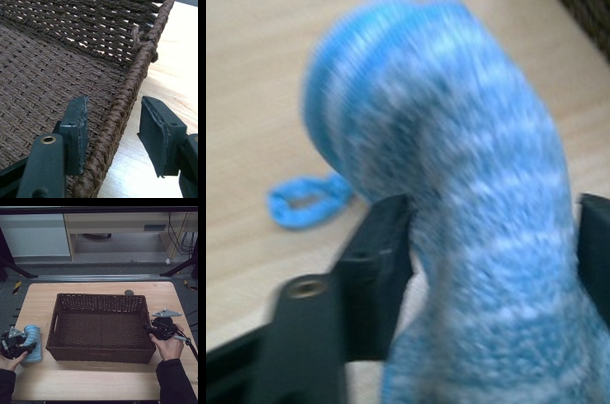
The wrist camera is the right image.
the sock seen at 479,169 z distance from camera = 74 mm
measured depth of the point at 530,25 = 192 mm
the point at 518,226 z-depth = 72 mm
real distance the sock seen at 479,169 to the point at 338,201 = 101 mm
the point at 518,226 to the point at 530,25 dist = 163 mm
the point at 338,201 compared to the point at 520,263, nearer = the point at 520,263
farther one between the point at 280,369 and the point at 504,145 = the point at 504,145
